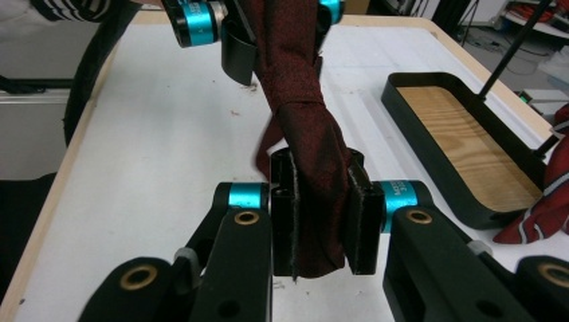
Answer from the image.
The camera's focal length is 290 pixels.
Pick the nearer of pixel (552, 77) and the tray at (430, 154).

the tray at (430, 154)

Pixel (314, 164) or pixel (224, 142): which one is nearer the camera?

pixel (314, 164)

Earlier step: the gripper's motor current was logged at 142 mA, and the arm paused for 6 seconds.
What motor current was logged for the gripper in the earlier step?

142 mA

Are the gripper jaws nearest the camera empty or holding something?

They are holding dark red fabric.

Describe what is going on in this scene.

Black gripper jaws with blue-green parts hold a dark red strip of fabric that looks like a necktie over a white tabletop. A second gripper at the top of the view is also at the fabric. On the right are a black-rimmed tray with a wooden base and some red fabric with pale stripes.

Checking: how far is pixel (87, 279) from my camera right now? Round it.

0.19 metres

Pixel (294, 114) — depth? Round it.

0.08 metres

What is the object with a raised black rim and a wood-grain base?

A tray

